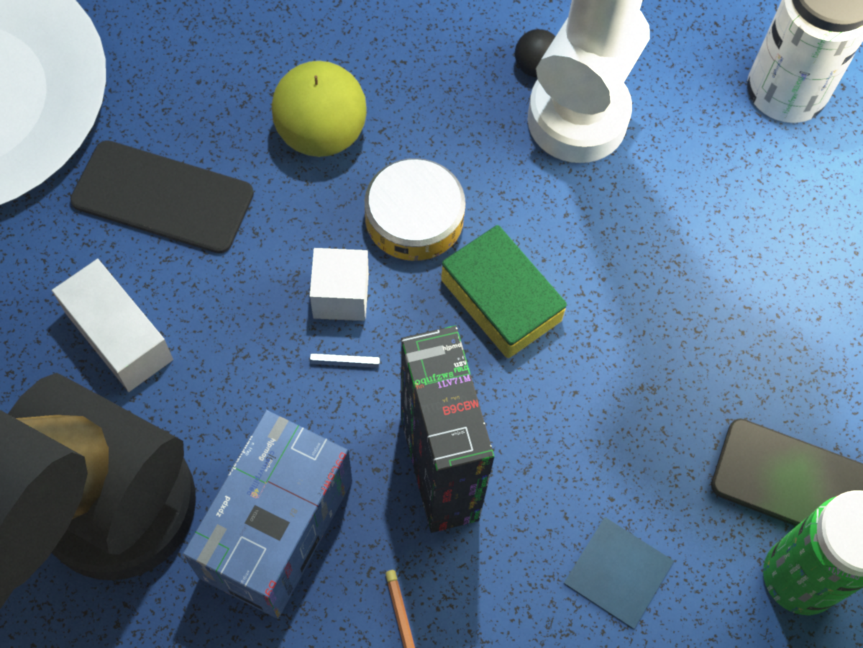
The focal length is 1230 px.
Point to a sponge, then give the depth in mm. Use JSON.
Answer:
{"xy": [503, 291], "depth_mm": 1000}

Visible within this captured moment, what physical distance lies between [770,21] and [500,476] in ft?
1.707

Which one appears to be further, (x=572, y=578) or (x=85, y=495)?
(x=572, y=578)

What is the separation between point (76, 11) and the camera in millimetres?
1117

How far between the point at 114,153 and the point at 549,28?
1.361 ft

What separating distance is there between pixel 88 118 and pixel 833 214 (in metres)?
0.657

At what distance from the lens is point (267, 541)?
2.834ft

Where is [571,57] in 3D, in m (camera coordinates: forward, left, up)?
(0.971, -0.111, 0.211)

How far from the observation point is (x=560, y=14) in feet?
3.792

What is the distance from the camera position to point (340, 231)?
41.60 inches

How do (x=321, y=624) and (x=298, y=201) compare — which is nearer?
(x=321, y=624)

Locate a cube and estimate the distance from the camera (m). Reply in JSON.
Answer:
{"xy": [339, 284], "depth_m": 0.988}

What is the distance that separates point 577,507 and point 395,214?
283mm

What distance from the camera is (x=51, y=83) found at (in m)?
1.103

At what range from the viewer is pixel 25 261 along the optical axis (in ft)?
3.403

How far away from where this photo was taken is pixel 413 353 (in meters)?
0.834

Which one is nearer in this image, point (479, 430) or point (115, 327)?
point (479, 430)

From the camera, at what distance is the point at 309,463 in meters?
0.888

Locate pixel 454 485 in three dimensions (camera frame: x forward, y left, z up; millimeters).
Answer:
(845, -16, -111)
